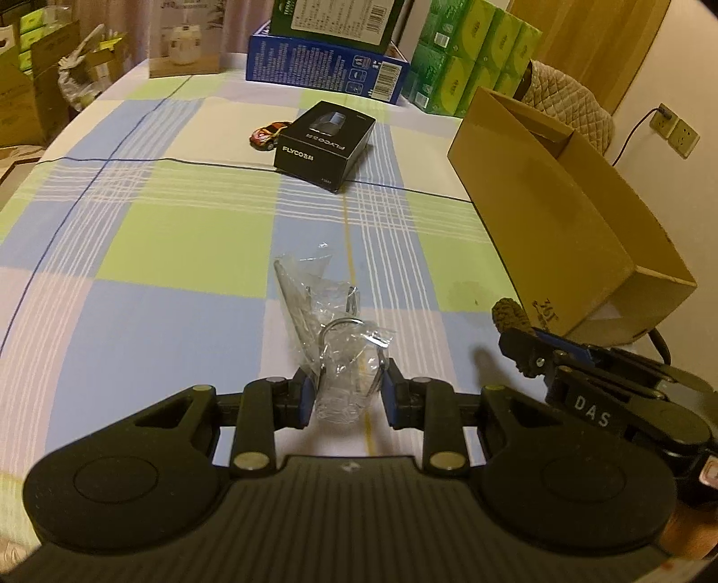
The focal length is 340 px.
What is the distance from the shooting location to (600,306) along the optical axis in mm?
218

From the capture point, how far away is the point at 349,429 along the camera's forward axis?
0.668 feet

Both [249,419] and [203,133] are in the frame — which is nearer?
[249,419]

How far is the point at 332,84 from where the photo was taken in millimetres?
517

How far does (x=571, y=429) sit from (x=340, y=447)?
0.526 feet

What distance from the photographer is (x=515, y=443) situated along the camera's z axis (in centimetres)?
6.2

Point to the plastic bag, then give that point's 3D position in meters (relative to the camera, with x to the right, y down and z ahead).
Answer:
[334, 341], at (-0.007, 0.023, 0.137)

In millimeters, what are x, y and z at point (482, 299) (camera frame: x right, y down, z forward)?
(128, 14, 309)

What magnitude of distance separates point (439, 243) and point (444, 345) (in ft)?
0.406

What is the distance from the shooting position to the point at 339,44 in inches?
18.01

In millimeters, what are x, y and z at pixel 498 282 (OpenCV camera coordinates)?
(156, -2, 330)

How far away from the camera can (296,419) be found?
4.04 inches

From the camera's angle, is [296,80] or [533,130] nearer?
[533,130]

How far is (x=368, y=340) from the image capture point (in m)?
0.140

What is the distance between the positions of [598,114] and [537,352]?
3.130ft

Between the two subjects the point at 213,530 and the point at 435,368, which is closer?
the point at 213,530

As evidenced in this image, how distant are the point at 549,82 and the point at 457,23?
1.202ft

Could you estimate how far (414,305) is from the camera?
283 mm
